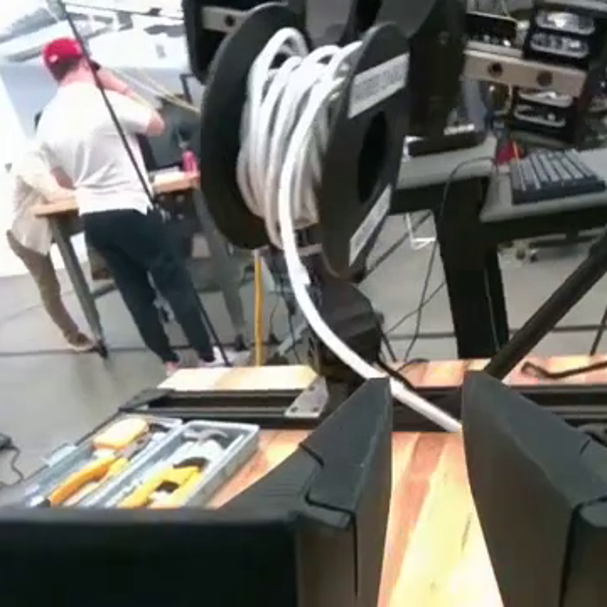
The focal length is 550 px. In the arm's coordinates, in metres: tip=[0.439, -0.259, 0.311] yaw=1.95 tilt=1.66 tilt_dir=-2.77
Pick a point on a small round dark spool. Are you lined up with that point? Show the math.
Small round dark spool: pixel (231, 75)
Going straight down, the gripper lands: below the picture
Gap right in the picture ≈ -0.038 m
Gap up in the picture ≈ 0.047 m
Picture right, in the arm's axes = (cos(yaw), sin(yaw)) = (cos(1.95), sin(1.95)) = (-0.370, 0.929)
Picture up, in the arm's axes = (-sin(yaw), cos(yaw)) = (-0.929, -0.370)
Move = gap right * picture right + gap up * picture up = -0.038 * (-0.370, 0.929) + 0.047 * (-0.929, -0.370) = (-0.030, -0.053) m
New position = tip + move = (0.439, -0.259) + (-0.030, -0.053) = (0.409, -0.312) m
Distance to move = sqrt((-0.030)^2 + (-0.053)^2) = 0.061 m
Lined up (within 0.02 m)? 0.061 >= 0.02, so no
